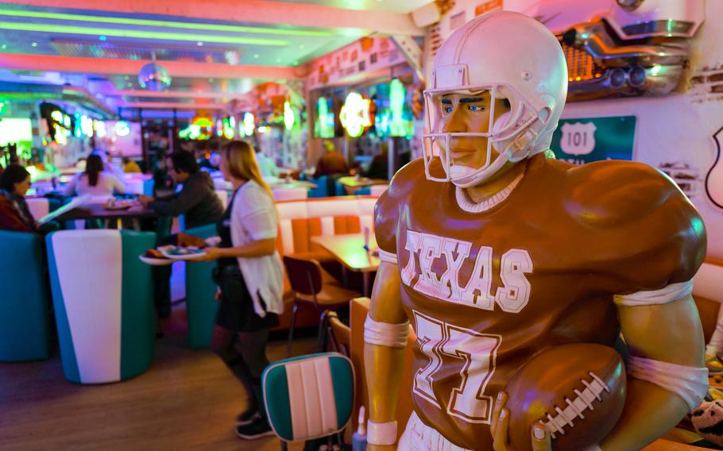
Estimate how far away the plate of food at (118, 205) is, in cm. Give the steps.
Edge pixels: (103, 205), (134, 204)
Real span ~ 29.1 cm
Apparent span = sqrt((134 - 103)**2 + (205 - 204)**2) = 31 px
Focal length ~ 540 px
Distance from the camera = focal length * real span / apparent span = 540 * 29.1 / 31 = 506.9 cm
